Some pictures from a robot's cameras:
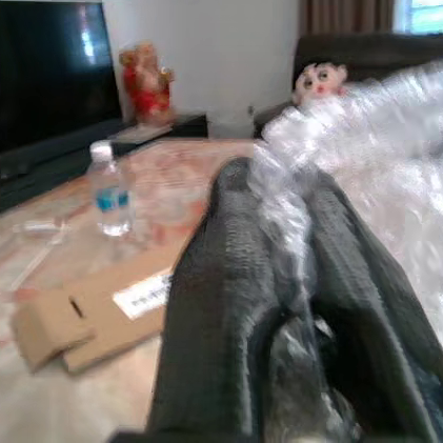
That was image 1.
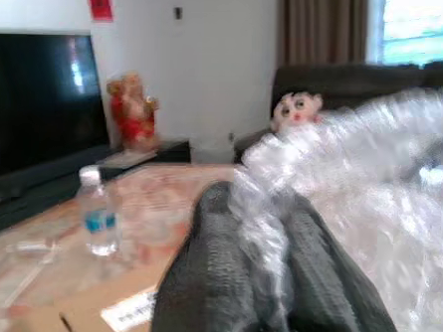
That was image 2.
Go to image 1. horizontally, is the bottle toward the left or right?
Left.
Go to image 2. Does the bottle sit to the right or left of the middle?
Left.
